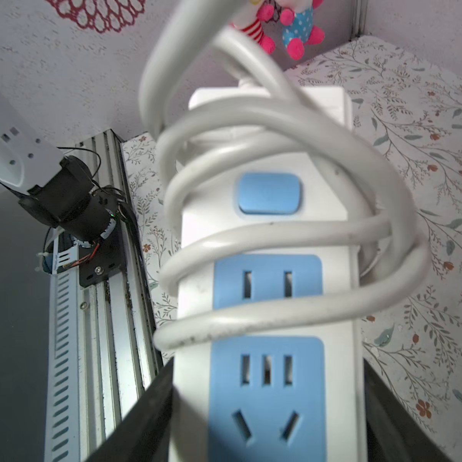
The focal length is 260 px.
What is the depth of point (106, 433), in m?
0.29
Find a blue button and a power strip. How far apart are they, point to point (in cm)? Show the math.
Blue button: pixel (269, 193), depth ≈ 8.0 cm
Power strip: pixel (269, 401), depth ≈ 7.0 cm
Difference in the image plane ≈ 5.4 cm
Depth difference = 8.0 - 7.0 = 1.0 cm
Distance = √(difference in the image plane² + depth difference²) = √(5.4² + 1.0²) = 5.5 cm
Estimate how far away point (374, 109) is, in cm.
53.7
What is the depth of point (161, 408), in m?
0.07
